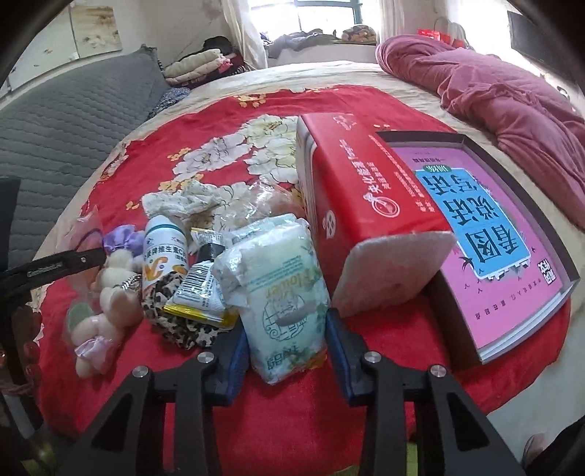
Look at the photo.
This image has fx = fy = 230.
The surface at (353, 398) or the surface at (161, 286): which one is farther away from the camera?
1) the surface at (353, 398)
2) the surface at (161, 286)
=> 2)
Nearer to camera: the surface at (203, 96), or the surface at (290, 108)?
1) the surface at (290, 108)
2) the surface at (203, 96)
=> 1)
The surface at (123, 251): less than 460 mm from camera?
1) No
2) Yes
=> 2)
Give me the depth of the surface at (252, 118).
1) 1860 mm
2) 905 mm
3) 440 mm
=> 3)
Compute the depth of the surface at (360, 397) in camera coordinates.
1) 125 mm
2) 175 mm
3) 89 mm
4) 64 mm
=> 4)
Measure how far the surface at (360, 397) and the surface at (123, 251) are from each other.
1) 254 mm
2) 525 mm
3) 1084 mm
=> 1)
